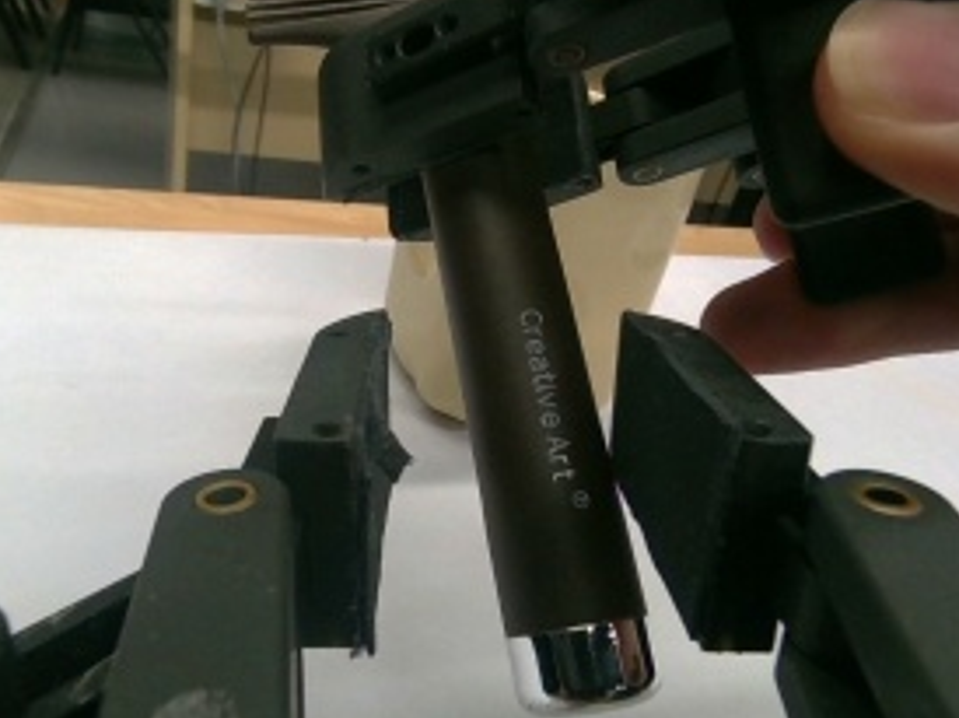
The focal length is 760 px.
<question>What's the biggest dimension of the chrome cap?</question>
<answer>0.7 inches.</answer>
<question>Estimate the physical length of the small shiny cylinder located at (x=547, y=488) from the picture.
[A] 9.6 inches
[B] 16.9 inches
[C] 5.4 inches
[D] 3.1 inches</question>
<answer>D</answer>
<question>Work out how far the small shiny cylinder located at (x=547, y=488) is from the camera's viewpoint.
[A] 3.9 inches
[B] 2.0 inches
[C] 1.0 inches
[D] 0.5 inches</question>
<answer>A</answer>
<question>How distant is the chrome cap located at (x=582, y=667) from the small shiny cylinder located at (x=547, y=488)?
[A] 0.4 inches
[B] 1.7 inches
[C] 3.5 inches
[D] 0.9 inches</question>
<answer>D</answer>
